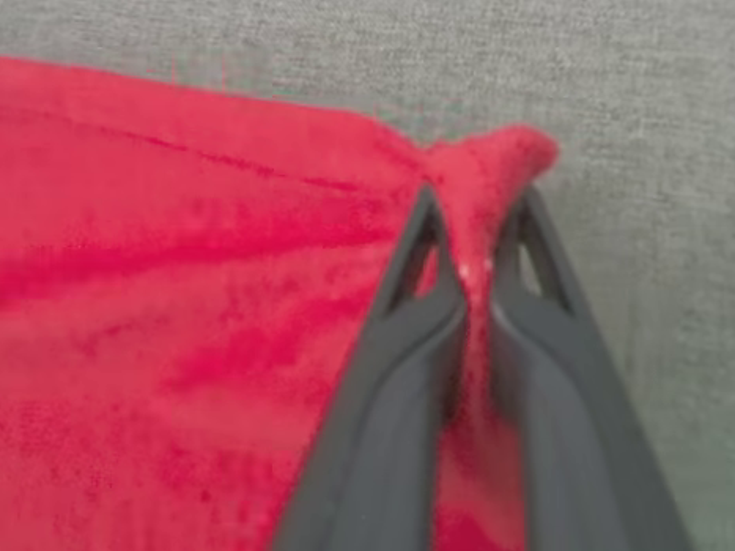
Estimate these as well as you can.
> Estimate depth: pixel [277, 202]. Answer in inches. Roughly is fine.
I'd say 6 inches.
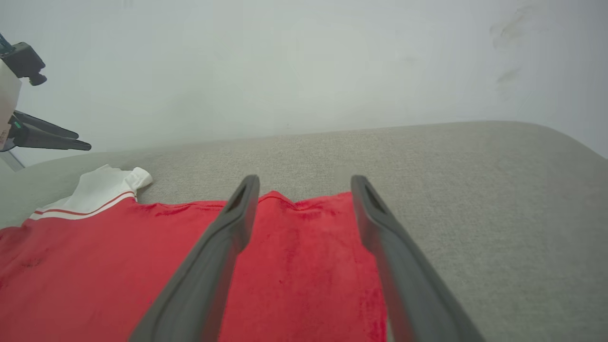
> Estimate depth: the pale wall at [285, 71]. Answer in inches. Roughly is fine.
I'd say 20 inches.
